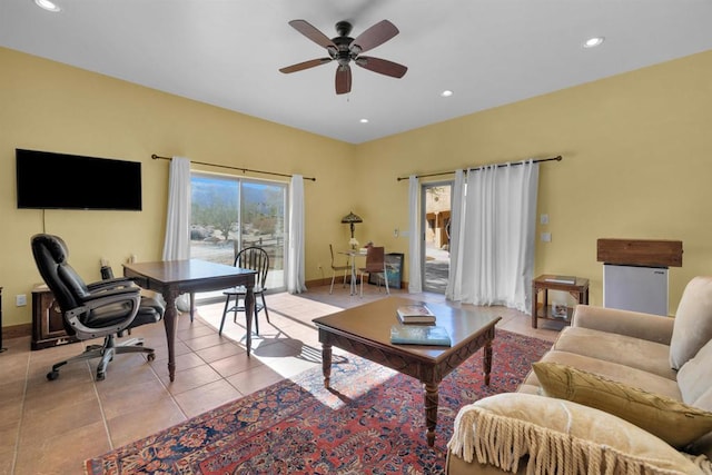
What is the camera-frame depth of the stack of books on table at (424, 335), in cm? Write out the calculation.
Edge pixels: (390, 335), (450, 338)
Physical span across the view ≈ 35.9 cm
Span in the image = √((450 − 390)² + (338 − 335)²) = 60 px
Focal length ≈ 300 px
Depth = focal length × physical span / span in the image = 300 × 35.9 / 60 = 179.5 cm
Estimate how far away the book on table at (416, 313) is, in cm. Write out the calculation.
Edge pixels: (397, 315), (435, 316)
Physical span across the view ≈ 26.7 cm
Span in the image = √((435 − 397)² + (316 − 315)²) = 38 px
Depth = focal length × physical span / span in the image = 300 × 26.7 / 38 = 210.8 cm
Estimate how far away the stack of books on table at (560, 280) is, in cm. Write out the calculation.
Edge pixels: (544, 278), (576, 281)
Physical span across the view ≈ 36.2 cm
Span in the image = √((576 − 544)² + (281 − 278)²) = 32 px
Depth = focal length × physical span / span in the image = 300 × 36.2 / 32 = 339.4 cm
